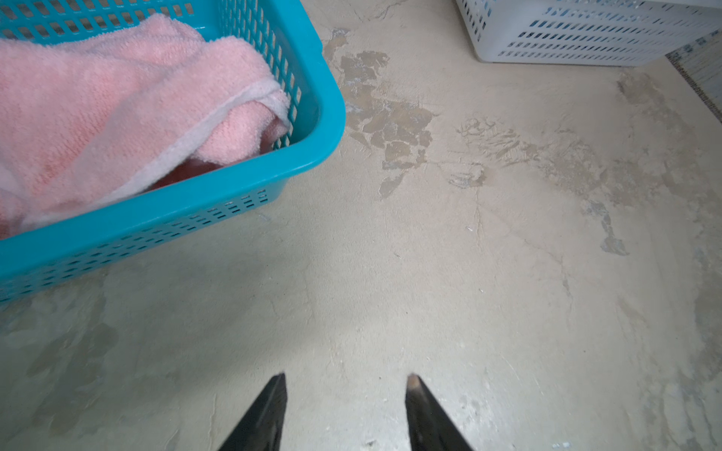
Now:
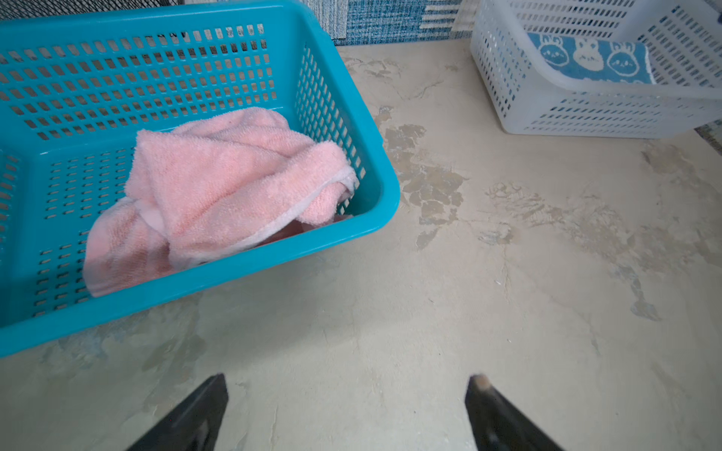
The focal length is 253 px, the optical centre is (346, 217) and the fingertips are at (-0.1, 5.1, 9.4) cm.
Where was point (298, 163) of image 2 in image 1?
[183, 68]
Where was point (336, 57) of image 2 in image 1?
out of view
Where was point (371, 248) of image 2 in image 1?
[326, 200]
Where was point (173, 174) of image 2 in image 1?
[9, 103]
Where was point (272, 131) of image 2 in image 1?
[168, 41]
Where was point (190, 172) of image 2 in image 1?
[38, 100]
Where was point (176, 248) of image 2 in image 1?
[34, 213]
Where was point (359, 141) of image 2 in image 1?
[291, 50]
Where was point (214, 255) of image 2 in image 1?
[70, 215]
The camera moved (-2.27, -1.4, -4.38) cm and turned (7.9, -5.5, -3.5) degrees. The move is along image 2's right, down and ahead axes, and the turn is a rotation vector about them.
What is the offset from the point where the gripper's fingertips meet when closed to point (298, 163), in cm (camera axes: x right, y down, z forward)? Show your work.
In image 1: (183, 68)
Lens distortion: small
Without the rotation = (183, 68) rotated by (-7.9, 5.5, 3.5) degrees = (232, 110)
Disparity in x = 232 - 298 = -66 px
Pixels from centre = 232 - 346 = -114 px
Depth = (focal length * move right - pixels from centre * move ahead) / disparity = (253 * (-2.27) - (-114) * (-4.38)) / (-66) = (-574.31 - 499.32) / (-66) = -1073.63 / (-66) = 16.3 cm
Right of the camera ~ -3.1 cm
Down from the camera ~ -3.2 cm
From the fingertips = (right, down, depth) - fingertips = (-3.1, -3.2, 16.3) - (-0.1, 5.1, 9.4) = (-3.0, -8.3, 6.9) cm
Between the fingers? no
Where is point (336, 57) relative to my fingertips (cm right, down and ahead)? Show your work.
In image 1: out of view, so can't triangulate
Depth by eye ~ 23.4 cm
Right of the camera ~ -0.9 cm
Down from the camera ~ -13.8 cm
From the fingertips = (right, down, depth) - fingertips = (-0.9, -13.8, 23.4) - (-0.1, 5.1, 9.4) = (-0.8, -18.9, 14.0) cm
Between the fingers? no
